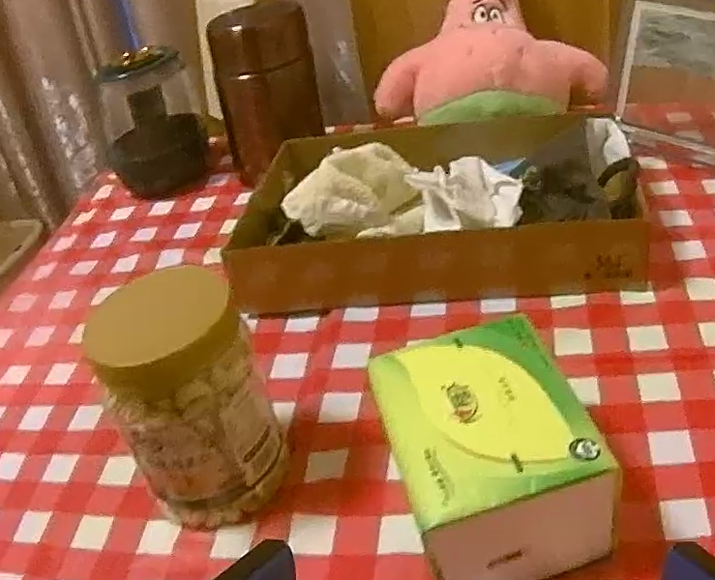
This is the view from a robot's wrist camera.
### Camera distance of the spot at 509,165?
66.7 centimeters

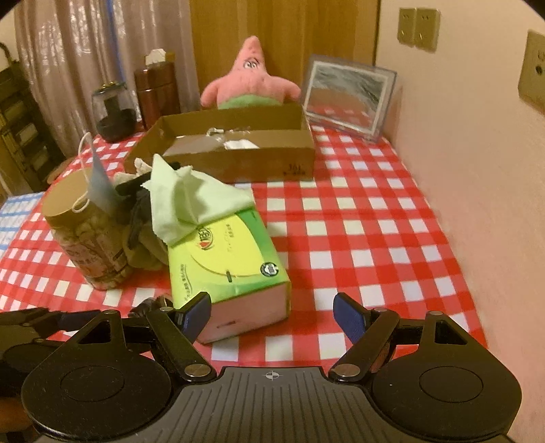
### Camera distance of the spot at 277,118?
53.8 centimeters

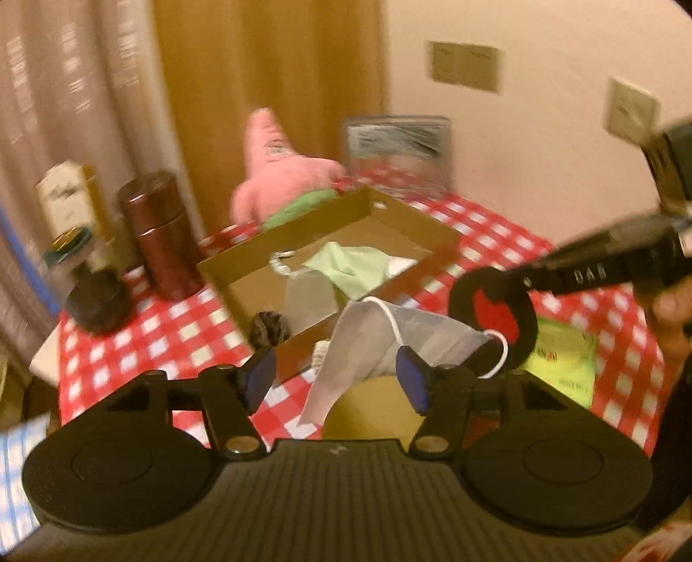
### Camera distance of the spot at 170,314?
46.3 centimeters

